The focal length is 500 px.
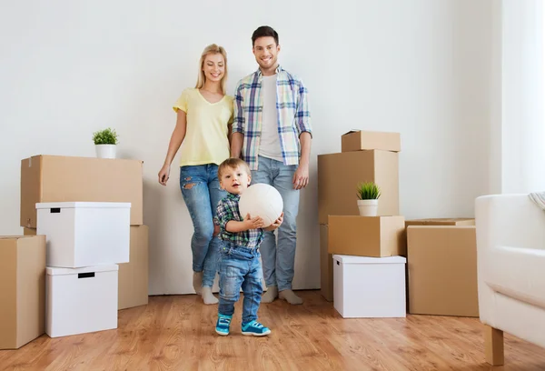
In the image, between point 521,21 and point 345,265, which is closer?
point 345,265

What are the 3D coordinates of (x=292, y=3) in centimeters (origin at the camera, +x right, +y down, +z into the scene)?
(12, -115, 318)

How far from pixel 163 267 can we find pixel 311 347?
143 centimetres

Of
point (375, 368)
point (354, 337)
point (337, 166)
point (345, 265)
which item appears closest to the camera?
point (375, 368)

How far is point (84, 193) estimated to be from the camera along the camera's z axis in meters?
2.47

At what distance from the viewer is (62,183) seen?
2.42 meters

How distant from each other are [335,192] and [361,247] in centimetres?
49

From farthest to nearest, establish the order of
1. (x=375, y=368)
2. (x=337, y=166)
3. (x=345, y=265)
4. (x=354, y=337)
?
1. (x=337, y=166)
2. (x=345, y=265)
3. (x=354, y=337)
4. (x=375, y=368)

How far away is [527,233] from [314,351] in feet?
2.70

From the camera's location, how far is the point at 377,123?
10.6 ft

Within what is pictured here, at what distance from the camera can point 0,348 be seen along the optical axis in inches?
73.2

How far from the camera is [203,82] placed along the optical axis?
2895 millimetres

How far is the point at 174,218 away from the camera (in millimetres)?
3033

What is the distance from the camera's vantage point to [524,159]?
2875 mm

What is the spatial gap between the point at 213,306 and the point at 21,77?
68.6 inches

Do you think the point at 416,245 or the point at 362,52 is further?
the point at 362,52

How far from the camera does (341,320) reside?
231 cm

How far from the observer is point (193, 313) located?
8.15 feet

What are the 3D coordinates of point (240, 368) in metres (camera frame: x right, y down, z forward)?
(-0.10, 0.58, 1.59)

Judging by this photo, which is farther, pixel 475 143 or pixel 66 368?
pixel 475 143

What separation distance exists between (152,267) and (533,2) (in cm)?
268

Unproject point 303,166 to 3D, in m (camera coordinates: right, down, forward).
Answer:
(0.17, -0.10, 2.70)

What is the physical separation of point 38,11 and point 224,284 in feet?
6.81
